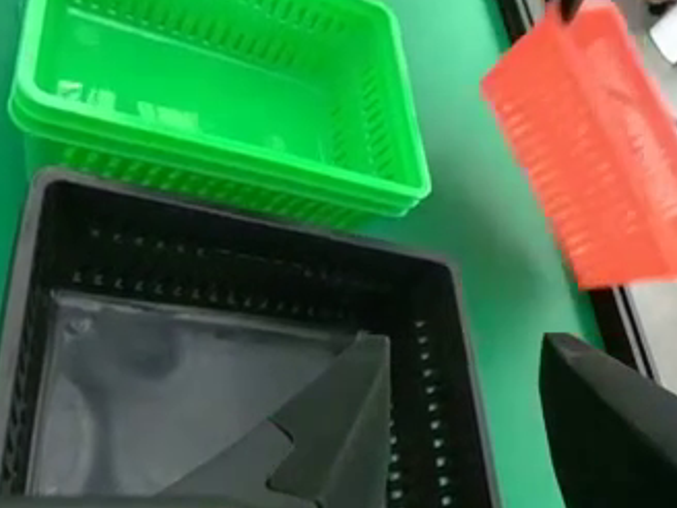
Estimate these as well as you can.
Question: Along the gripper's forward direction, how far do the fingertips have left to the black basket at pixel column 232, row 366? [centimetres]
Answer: Something like 12.8 cm.

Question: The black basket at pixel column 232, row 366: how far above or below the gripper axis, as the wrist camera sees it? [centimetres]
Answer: Target offset 7.8 cm down.

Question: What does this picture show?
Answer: It shows plastic baskets in black, bright green and red-orange on and around a green surface, with dark gripper fingers in the foreground.

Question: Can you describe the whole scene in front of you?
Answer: An empty black plastic basket sits below your gripper on a green surface, with a stack of bright green baskets just behind it. At the upper right, a blurry red-orange basket is tilted near the surface's dark edge. Two dark gripper fingers reach in from the bottom and the right.

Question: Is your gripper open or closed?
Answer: It's open.

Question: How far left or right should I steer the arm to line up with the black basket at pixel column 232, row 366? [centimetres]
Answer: For the black basket at pixel column 232, row 366: 7.5 cm to the left.

